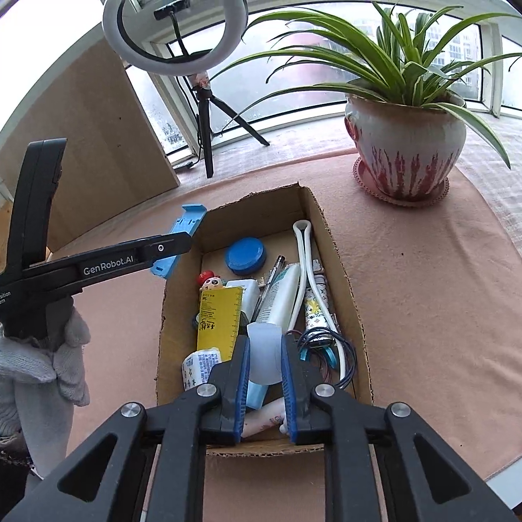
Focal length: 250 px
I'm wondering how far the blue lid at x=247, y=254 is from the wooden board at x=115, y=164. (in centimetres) Roughly 41.4cm.
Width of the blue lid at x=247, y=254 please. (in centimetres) That'd be about 4.9cm.
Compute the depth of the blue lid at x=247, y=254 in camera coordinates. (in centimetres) It's about 29.2cm away.
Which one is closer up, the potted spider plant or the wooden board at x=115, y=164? The potted spider plant.
